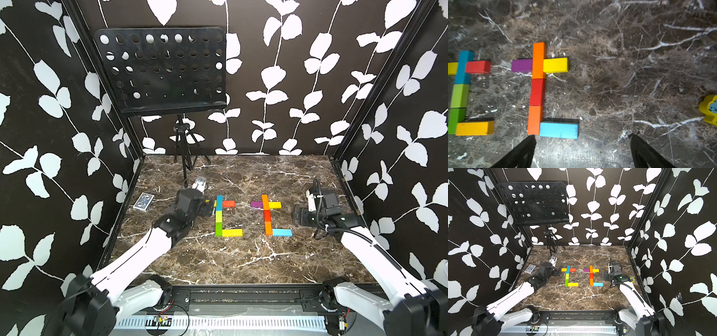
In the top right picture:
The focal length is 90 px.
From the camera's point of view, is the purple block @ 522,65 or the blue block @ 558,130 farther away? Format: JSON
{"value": "purple block"}
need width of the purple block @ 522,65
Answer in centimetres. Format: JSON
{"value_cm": 3.3}
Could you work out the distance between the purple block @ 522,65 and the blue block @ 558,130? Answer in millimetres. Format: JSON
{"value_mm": 176}
